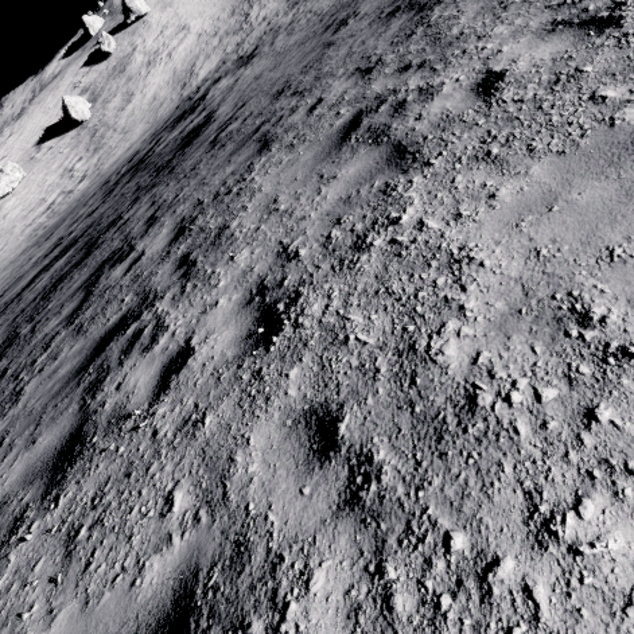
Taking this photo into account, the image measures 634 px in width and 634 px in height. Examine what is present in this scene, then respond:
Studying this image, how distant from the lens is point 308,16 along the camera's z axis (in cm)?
2045

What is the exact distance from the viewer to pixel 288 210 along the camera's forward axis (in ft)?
16.3

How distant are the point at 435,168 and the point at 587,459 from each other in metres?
2.83

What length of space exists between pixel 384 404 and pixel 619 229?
1571 mm

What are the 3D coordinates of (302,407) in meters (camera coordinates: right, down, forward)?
(-0.08, 0.56, 2.62)

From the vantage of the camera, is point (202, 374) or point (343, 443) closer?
point (343, 443)

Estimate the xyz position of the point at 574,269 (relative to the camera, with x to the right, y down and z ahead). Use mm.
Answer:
(1366, -246, 2187)

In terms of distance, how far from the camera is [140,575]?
95.2 inches

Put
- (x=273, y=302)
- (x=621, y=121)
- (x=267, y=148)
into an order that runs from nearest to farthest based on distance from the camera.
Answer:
(x=621, y=121)
(x=273, y=302)
(x=267, y=148)

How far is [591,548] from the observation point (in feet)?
4.53

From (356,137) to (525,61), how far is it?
1.97 metres

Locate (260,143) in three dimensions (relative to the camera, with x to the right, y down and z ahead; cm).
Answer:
(-99, -316, 818)

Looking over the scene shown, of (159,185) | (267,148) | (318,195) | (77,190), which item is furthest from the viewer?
(77,190)

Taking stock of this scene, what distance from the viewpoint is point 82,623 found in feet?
7.90

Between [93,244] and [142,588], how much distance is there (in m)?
10.8

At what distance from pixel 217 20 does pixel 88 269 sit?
38.2m

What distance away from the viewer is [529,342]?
2.04 m

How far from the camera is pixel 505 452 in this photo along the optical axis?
175 cm

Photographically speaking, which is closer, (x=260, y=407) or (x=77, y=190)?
(x=260, y=407)

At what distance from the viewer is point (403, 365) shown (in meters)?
2.39

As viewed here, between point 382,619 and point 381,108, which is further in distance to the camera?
point 381,108

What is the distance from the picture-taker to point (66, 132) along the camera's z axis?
1600 inches

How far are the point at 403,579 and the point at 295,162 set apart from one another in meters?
5.48
